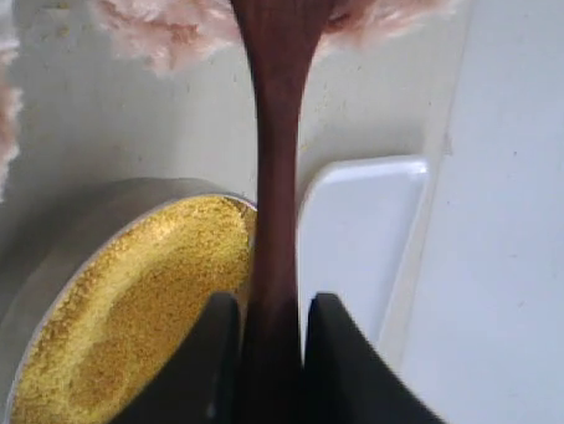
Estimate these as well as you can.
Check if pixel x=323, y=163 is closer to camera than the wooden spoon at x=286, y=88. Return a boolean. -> false
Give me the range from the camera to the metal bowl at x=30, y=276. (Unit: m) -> Maybe 0.205 metres.
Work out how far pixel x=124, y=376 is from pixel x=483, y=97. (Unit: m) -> My estimate is 0.408 metres.
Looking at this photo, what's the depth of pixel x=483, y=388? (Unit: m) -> Somewhere near 0.653 metres.
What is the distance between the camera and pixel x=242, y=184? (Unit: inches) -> I'd estimate 14.1 inches.
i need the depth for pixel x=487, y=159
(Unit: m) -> 0.562 metres from the camera.
